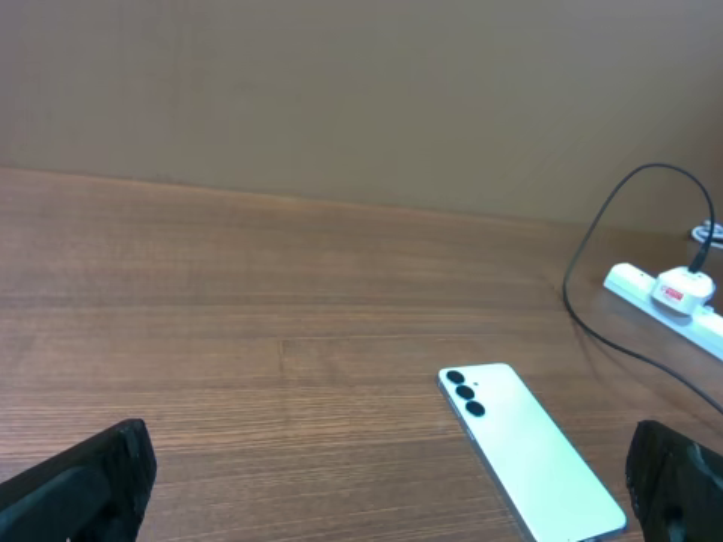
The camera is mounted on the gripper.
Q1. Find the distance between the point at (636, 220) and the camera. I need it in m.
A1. It's roughly 0.763 m from the lens.

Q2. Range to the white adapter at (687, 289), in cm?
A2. That's 48.8 cm.

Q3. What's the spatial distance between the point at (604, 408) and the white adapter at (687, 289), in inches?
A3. Straight line: 8.1 in.

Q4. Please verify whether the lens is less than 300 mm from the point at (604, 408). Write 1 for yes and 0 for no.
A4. 0

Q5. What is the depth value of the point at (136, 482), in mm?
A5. I'd estimate 91 mm.

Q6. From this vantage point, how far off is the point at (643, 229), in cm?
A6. I'd say 77.8 cm.

